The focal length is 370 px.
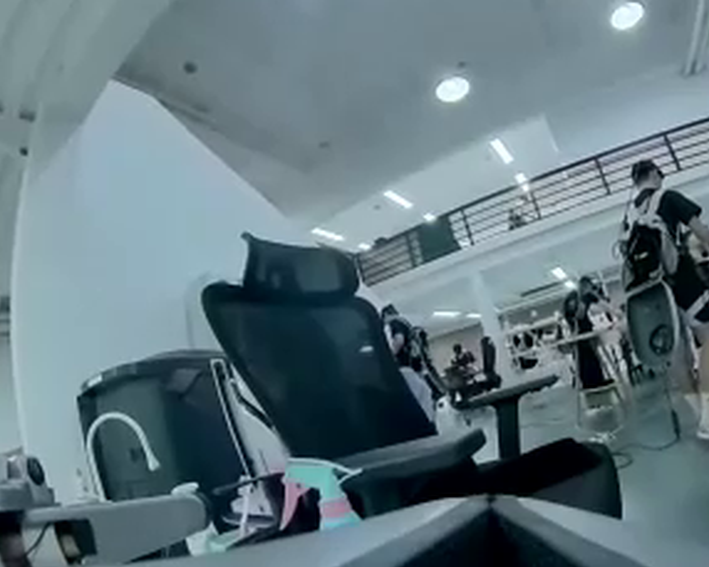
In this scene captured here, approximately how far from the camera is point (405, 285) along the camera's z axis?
6405 mm

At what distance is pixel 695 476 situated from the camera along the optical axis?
3.153 feet

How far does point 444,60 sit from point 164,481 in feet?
17.759

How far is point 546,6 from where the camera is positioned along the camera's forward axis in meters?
3.773

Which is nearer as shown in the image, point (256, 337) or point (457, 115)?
point (256, 337)

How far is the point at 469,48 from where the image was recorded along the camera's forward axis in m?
4.527

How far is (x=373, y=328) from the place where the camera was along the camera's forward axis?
1055mm

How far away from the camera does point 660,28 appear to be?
358.9cm

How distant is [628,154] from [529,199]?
1.700m

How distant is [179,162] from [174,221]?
2.088 ft

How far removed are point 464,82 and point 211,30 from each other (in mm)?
3374

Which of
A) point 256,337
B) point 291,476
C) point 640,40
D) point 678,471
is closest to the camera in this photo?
point 291,476

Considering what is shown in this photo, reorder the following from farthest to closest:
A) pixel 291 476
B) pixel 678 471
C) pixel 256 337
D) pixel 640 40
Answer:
pixel 640 40, pixel 678 471, pixel 256 337, pixel 291 476

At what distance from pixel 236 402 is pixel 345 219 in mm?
5741

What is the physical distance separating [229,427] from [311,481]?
1358mm

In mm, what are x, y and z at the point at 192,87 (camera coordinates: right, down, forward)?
(-2271, -2542, 4961)

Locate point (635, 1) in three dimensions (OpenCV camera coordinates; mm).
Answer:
(3208, -3888, 3347)

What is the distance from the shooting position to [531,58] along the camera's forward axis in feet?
14.940

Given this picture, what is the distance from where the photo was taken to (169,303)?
3.002 metres

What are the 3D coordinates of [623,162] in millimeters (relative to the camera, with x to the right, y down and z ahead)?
(3798, -1954, 4467)

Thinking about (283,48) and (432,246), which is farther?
(432,246)

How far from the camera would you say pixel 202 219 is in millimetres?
3526

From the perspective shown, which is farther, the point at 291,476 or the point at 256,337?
the point at 256,337
